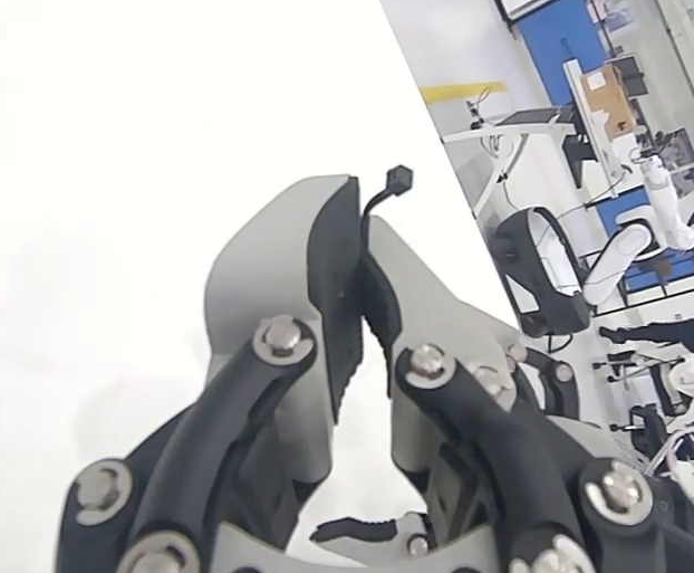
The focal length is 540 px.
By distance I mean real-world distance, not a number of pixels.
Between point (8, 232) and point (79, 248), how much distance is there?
0.03m

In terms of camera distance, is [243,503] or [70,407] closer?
[243,503]

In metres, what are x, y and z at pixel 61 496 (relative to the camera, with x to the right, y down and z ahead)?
(-0.120, 0.088, 0.234)

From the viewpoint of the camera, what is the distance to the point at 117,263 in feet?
0.93

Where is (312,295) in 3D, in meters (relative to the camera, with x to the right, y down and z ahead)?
(-0.006, 0.002, 0.100)

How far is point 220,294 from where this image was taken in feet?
0.33

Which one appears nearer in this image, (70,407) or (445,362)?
(445,362)

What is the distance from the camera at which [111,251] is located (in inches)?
11.12

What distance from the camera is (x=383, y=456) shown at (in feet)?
1.44

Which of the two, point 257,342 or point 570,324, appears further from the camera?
point 570,324

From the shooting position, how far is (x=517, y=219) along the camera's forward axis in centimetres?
277.5

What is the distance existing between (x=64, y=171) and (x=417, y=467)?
25.2 centimetres

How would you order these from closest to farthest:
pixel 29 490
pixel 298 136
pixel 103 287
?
pixel 29 490
pixel 103 287
pixel 298 136

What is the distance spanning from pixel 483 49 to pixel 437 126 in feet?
5.94

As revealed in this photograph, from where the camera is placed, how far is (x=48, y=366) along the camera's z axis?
0.24 metres

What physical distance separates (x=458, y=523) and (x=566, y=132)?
2615 millimetres

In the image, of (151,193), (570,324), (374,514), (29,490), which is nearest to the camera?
(29,490)

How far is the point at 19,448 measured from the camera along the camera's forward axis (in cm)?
22.4

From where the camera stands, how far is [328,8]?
0.59m

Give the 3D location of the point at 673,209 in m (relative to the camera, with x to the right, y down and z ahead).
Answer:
(1.422, -0.330, 2.253)

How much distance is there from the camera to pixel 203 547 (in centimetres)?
6.6

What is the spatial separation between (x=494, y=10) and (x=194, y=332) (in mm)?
5530

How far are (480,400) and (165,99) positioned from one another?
326 millimetres
